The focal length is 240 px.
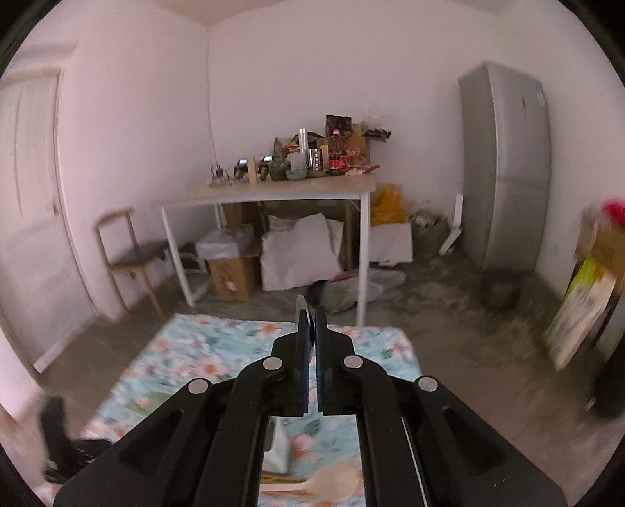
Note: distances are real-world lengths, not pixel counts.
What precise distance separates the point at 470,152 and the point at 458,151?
178 millimetres

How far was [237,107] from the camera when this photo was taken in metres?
2.04

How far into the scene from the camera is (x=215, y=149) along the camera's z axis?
2293mm

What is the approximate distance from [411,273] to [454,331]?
2.177 feet

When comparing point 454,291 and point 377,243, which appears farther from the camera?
point 377,243

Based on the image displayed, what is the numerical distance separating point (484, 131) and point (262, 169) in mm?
1661

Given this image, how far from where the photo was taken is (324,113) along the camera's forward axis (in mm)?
1864

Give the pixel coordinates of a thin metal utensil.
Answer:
(302, 303)

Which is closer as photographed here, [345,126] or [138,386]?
[138,386]

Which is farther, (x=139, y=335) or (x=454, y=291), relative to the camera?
(x=454, y=291)

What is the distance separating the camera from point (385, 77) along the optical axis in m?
1.59

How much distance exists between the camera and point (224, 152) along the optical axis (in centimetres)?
228.2

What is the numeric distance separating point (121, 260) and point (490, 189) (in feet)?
8.69

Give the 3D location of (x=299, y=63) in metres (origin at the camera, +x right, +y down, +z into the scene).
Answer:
(-0.098, -1.822, 1.703)

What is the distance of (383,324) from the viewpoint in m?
1.22

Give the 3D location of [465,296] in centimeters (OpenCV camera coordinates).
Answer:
(103.0, 25.7, 133.1)

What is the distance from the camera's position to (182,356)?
41.4 centimetres

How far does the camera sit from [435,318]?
1.20 meters
